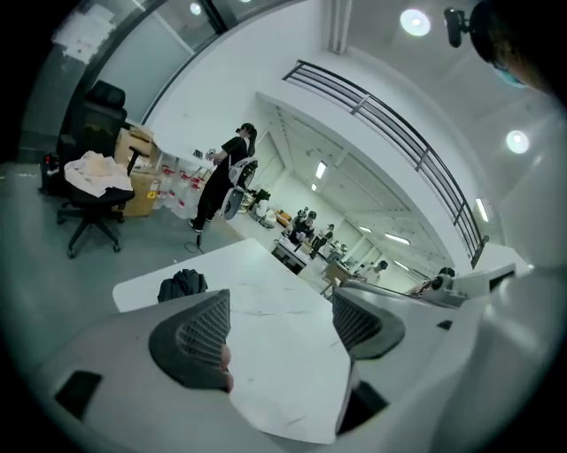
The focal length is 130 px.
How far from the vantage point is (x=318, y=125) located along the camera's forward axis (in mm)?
1865

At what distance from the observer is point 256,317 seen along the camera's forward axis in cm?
35.0

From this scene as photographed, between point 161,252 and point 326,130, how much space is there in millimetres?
2753

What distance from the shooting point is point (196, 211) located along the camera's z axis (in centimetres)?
173.4

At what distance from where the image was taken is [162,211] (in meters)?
1.382

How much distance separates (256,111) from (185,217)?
249.5cm

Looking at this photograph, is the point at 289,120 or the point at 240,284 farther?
the point at 289,120

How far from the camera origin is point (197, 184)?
161.4 centimetres

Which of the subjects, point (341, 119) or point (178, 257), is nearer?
point (178, 257)

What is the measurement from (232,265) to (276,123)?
389.4 centimetres

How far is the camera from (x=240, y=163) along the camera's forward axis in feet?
4.880

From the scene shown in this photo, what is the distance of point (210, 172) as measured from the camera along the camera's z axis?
217.4cm

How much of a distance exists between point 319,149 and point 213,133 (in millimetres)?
2484

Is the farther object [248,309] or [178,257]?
[178,257]

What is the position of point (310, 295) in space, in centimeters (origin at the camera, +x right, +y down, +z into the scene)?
(14.9, 37.3, 66.3)

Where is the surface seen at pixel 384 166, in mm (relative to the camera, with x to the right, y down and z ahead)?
(1541, -901, 1654)

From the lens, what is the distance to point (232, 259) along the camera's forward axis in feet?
1.639
